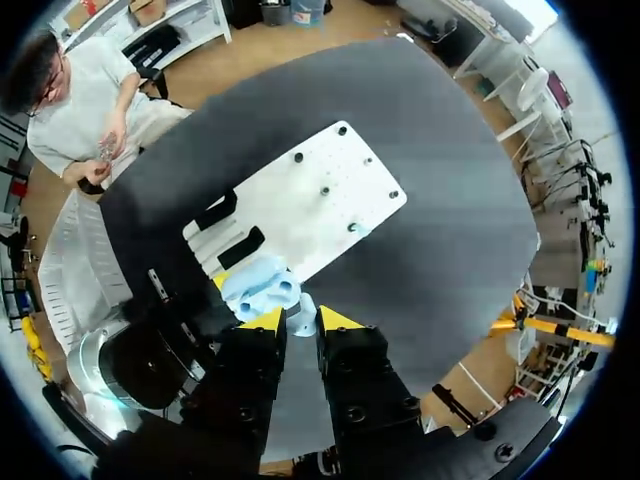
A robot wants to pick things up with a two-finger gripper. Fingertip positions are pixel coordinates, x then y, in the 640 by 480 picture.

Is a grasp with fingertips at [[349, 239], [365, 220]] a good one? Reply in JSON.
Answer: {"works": true}

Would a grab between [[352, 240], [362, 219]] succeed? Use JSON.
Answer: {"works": true}

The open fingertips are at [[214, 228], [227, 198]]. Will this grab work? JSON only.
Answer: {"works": false, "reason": "too_narrow"}

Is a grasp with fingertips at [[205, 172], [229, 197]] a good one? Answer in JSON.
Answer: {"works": false, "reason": "finger_hits_object"}

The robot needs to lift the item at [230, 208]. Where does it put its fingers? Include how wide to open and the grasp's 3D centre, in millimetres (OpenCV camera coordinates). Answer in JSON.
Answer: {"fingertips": [[213, 200], [229, 225]], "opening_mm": 43, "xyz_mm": [-117, -27, 267]}

